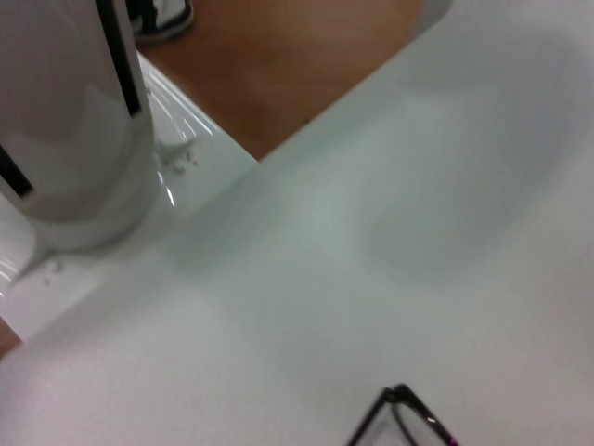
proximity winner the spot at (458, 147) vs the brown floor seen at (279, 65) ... The spot at (458, 147)
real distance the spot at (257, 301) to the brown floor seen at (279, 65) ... 806 mm
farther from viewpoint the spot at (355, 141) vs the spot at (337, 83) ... The spot at (337, 83)
